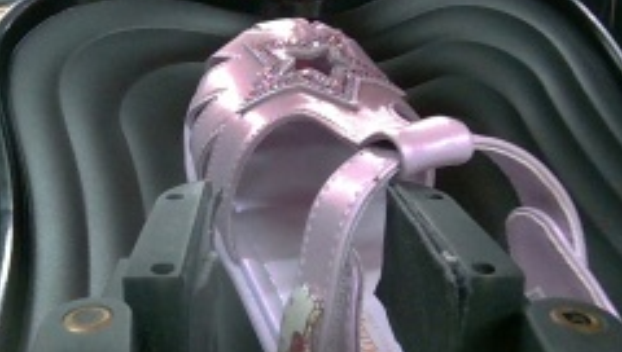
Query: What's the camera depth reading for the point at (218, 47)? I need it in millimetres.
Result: 244
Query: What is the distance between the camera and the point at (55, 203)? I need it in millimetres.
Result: 181
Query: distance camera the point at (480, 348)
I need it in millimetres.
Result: 78
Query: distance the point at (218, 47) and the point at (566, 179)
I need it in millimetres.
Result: 151
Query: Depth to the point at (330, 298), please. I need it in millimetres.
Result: 85
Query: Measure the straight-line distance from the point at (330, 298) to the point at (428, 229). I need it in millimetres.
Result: 19
